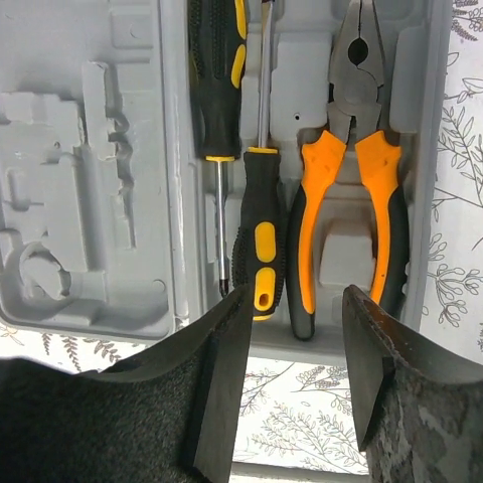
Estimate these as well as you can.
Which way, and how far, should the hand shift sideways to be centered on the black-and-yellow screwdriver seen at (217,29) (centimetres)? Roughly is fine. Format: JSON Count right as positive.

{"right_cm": -4}

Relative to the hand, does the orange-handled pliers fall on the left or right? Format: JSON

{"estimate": "right"}

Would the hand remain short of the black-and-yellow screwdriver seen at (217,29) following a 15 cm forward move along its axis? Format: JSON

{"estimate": false}

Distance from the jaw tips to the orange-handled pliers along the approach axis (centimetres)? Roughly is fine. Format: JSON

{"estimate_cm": 9}

